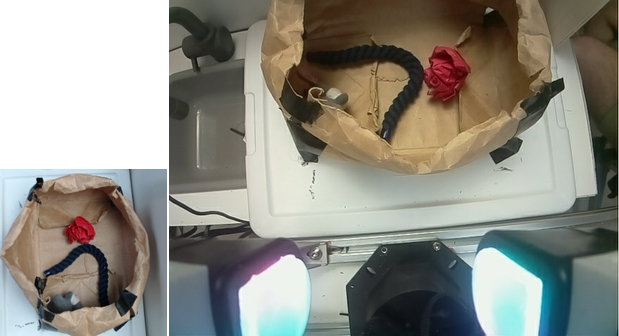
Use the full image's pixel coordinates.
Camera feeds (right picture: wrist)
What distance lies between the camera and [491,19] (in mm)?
276

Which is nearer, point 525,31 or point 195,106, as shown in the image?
point 525,31

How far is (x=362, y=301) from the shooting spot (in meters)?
0.246

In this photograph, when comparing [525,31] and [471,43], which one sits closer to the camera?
[525,31]

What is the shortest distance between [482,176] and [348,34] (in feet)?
0.817

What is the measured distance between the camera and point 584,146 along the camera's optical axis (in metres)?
0.288

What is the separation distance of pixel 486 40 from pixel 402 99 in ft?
0.449

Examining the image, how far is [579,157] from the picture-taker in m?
0.288

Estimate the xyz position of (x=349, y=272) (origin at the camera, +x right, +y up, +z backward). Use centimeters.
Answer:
(-4.0, -12.5, -28.2)

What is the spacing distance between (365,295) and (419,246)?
3.13 inches

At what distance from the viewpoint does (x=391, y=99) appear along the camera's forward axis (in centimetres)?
28.7

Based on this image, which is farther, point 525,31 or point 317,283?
point 317,283

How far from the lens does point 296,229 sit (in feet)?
0.926

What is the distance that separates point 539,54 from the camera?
0.610ft

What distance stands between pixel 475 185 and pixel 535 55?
154 mm

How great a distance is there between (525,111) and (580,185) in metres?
0.199

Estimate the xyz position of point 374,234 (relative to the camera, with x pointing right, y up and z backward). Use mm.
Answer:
(-10, -77, -285)

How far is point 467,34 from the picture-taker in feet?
0.894

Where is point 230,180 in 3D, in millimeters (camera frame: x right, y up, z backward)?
(-206, -12, -304)

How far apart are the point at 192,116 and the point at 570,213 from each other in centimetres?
55.9

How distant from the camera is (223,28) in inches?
11.06
